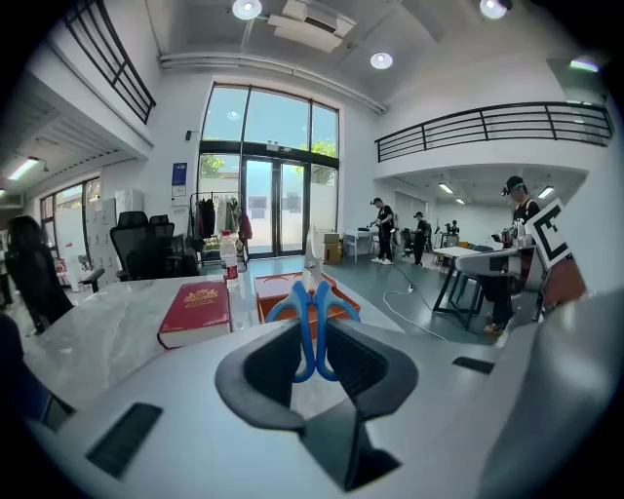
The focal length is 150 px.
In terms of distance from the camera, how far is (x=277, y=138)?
3000 mm

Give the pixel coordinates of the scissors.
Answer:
(310, 302)

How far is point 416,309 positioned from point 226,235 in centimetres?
203.4

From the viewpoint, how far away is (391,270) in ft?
9.583

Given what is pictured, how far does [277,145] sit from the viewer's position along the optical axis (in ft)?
9.830

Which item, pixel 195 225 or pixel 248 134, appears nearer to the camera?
pixel 195 225

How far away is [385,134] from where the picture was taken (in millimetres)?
3562

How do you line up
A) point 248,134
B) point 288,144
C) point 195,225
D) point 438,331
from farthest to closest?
point 288,144, point 248,134, point 195,225, point 438,331

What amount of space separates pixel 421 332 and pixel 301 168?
3.910 metres

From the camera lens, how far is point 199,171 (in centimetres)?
243.3

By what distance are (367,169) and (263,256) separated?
386.6cm

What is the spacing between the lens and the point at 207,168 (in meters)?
2.503

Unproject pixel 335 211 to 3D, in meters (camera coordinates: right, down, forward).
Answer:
(0.688, -1.097, 4.153)

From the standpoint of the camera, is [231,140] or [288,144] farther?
[288,144]

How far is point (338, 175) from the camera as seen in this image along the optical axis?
12.890 feet

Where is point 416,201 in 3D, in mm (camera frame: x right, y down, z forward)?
(4506, -2051, 5396)

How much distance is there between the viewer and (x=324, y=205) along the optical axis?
12.928 feet

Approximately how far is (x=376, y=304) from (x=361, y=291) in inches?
14.38
